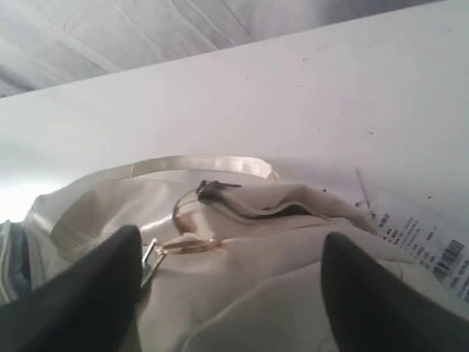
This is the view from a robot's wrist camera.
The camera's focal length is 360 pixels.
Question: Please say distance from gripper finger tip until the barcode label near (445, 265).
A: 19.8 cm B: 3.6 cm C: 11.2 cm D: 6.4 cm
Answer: A

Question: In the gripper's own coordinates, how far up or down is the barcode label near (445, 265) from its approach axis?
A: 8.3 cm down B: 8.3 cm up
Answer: A

